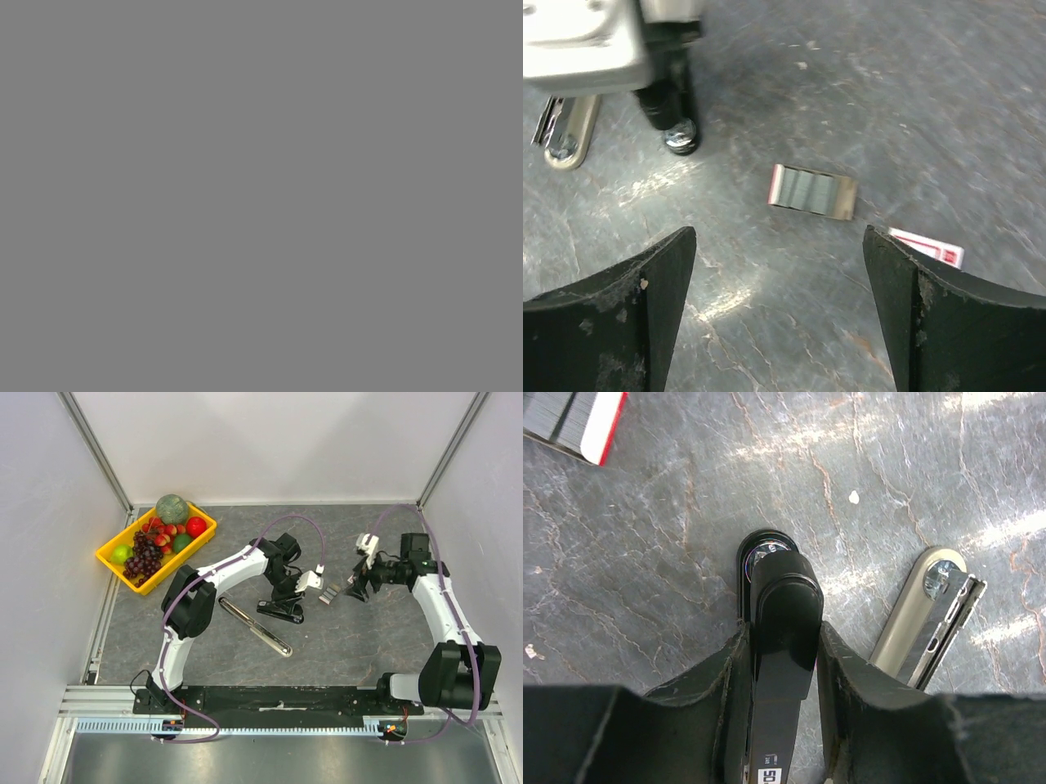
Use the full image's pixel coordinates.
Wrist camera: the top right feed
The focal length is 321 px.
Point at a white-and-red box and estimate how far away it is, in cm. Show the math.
Position in the image: (926, 245)
Endpoints: (889, 229), (962, 258)
Size in pixels = √((962 − 889)² + (258 − 229)²) = 79 px
Actual size ≈ 7.0 cm
Depth = focal length × actual size / size in pixels = 321 × 7.0 / 79 = 28.4 cm
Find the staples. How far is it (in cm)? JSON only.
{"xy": [812, 193], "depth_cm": 29.7}
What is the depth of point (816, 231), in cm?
30.2
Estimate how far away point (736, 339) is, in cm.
29.0
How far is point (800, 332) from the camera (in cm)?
29.0
